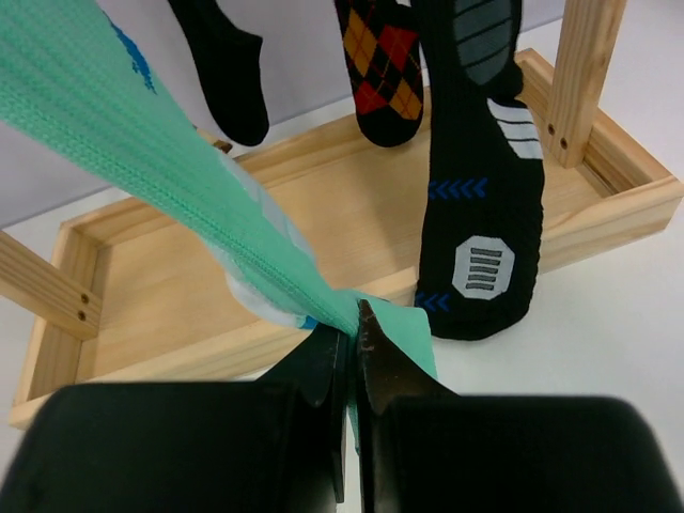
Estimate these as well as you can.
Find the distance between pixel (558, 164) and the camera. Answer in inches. Approximately 16.1 inches.
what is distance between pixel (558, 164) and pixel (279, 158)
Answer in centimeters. Approximately 29.2 centimeters.
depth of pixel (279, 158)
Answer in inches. Approximately 18.5 inches.
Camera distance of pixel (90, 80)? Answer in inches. Approximately 2.9 inches.
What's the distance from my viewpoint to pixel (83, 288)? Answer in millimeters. Approximately 433 millimeters.
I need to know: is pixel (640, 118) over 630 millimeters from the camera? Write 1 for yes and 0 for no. 0
